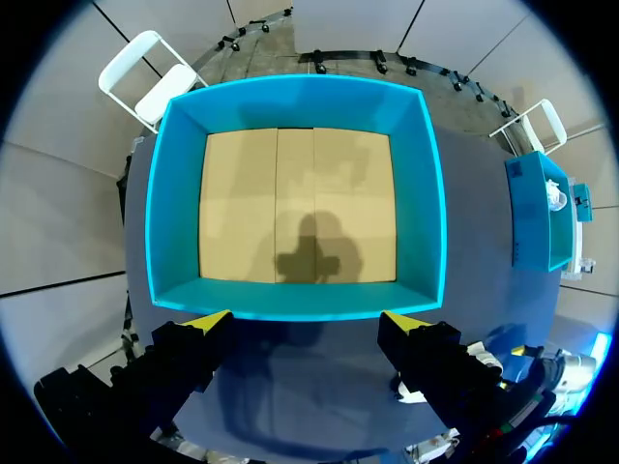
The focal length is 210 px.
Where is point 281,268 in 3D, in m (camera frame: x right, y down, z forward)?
(-0.042, 0.052, 0.340)

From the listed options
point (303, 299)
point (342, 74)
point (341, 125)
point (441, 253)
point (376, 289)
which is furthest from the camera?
point (342, 74)

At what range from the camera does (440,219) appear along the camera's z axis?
207 mm

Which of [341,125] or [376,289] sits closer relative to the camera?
[376,289]

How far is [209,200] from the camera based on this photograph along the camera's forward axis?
1.113 ft

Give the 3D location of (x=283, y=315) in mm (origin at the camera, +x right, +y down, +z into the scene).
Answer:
(-25, 83, 205)

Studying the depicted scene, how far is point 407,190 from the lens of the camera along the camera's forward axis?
29.1 cm

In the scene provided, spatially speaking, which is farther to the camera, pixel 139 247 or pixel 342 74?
pixel 342 74

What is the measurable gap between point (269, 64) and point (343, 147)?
1418mm

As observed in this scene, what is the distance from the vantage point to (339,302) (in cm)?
24.2

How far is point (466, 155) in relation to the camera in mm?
347

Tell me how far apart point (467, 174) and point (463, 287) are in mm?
257

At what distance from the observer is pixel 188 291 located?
25.3 centimetres

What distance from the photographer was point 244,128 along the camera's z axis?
33.0 centimetres

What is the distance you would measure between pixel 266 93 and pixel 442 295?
35.6 cm

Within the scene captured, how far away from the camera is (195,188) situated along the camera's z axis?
32.5cm

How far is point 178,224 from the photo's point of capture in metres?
0.27

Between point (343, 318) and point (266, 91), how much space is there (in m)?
0.31

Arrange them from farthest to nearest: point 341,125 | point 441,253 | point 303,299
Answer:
point 341,125
point 303,299
point 441,253

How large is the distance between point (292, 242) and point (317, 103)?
228 millimetres

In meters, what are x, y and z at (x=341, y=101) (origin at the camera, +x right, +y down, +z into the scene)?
(0.052, -0.203, 0.253)

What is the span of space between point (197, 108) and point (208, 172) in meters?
0.13

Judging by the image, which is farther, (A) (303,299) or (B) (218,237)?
(B) (218,237)
